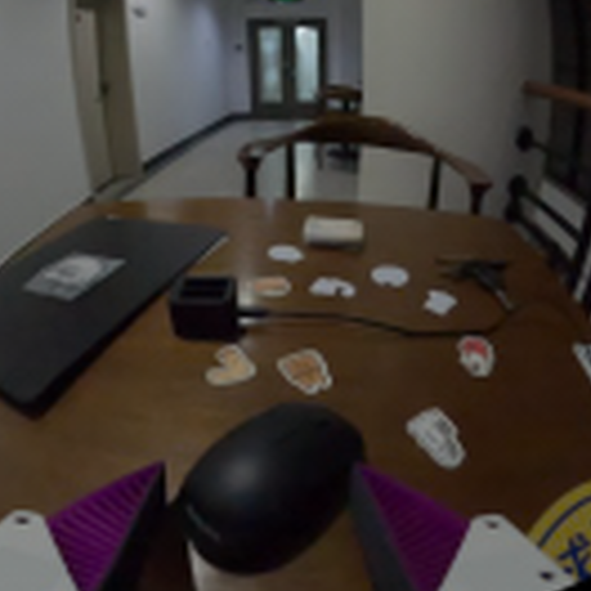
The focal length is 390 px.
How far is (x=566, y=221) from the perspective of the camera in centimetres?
97.2

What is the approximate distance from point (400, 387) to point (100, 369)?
8.78 inches

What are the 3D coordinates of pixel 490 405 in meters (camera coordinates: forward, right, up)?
(0.249, 0.142, -0.075)

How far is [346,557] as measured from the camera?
6.35 inches

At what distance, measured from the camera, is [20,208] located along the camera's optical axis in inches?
74.79

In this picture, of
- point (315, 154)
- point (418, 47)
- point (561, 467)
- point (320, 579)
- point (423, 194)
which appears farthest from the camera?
point (315, 154)

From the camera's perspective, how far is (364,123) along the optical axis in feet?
3.749

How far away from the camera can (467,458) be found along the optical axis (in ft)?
0.693

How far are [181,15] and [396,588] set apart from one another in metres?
5.262

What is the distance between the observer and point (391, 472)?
206 millimetres

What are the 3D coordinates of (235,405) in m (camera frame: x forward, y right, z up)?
(0.247, -0.039, -0.071)

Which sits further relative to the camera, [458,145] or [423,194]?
[423,194]

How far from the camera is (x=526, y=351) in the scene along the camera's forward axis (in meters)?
0.301

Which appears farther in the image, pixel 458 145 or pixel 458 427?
pixel 458 145

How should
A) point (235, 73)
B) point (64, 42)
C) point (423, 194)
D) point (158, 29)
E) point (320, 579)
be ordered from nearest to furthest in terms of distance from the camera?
point (320, 579) < point (423, 194) < point (64, 42) < point (158, 29) < point (235, 73)

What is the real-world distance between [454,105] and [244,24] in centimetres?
617.9

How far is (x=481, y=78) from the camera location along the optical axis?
3.588 ft

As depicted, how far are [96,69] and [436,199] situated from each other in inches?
122.19

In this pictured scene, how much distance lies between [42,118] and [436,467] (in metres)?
2.724

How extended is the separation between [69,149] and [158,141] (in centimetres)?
166.4

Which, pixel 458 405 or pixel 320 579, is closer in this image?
pixel 320 579

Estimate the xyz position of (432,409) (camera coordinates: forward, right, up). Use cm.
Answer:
(24.6, 9.4, -7.5)

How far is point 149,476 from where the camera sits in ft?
0.435
